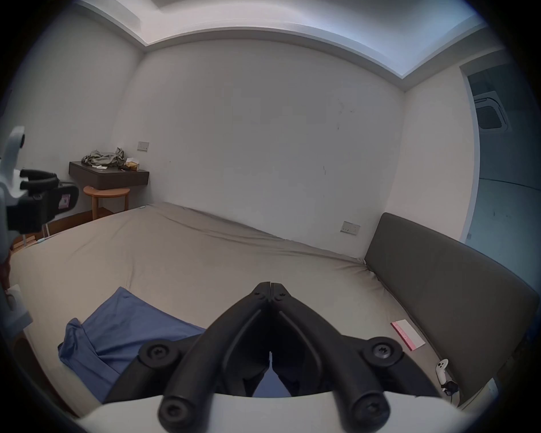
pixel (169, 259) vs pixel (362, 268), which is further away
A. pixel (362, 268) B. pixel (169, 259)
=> A
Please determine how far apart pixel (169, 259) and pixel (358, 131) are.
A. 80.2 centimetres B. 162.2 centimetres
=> B
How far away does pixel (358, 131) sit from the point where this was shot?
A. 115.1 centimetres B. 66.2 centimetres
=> A
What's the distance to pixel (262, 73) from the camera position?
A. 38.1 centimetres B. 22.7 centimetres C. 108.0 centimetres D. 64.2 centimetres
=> C
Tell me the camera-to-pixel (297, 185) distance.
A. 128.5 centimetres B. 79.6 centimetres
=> A
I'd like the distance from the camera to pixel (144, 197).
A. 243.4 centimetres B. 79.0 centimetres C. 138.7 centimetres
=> C
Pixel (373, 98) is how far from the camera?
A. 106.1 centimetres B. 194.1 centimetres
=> A
